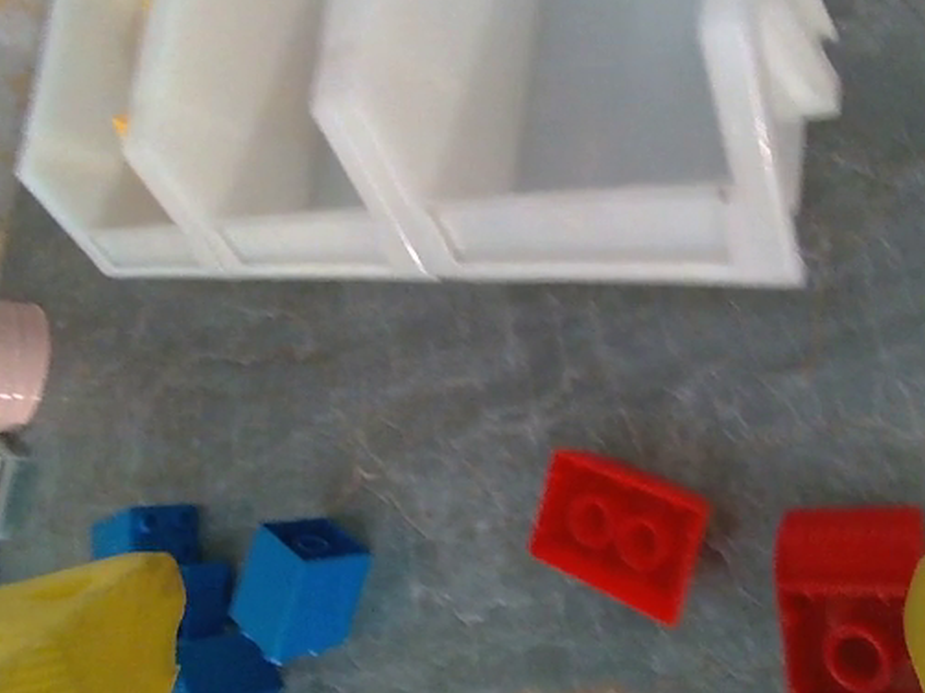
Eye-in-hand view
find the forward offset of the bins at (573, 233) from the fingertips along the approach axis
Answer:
12.0 cm.
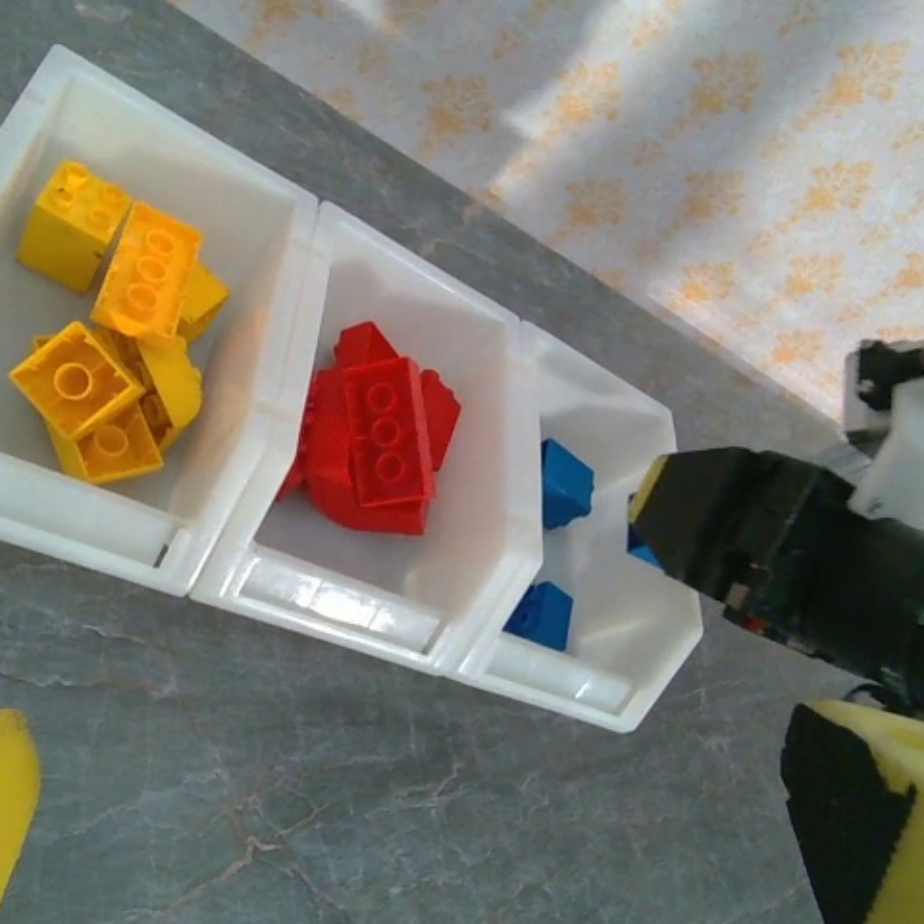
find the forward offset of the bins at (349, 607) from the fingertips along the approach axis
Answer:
18.0 cm.
